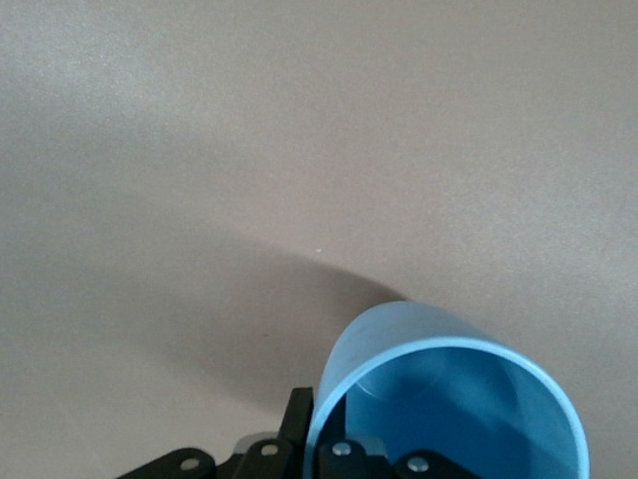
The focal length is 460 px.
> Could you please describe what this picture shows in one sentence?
A light blue cup is at the black fingers of a gripper, above a plain greyish surface with a soft shadow on it.
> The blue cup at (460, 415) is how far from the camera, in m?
0.183
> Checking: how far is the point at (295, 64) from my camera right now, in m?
0.201
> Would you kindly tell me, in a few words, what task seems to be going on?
Gripping a cup by its rim
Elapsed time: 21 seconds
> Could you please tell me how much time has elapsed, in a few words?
21 seconds
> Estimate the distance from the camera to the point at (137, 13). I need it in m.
0.201
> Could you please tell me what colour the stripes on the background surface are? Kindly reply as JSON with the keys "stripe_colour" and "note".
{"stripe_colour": null, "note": "The surface has no stripes; it is plain."}
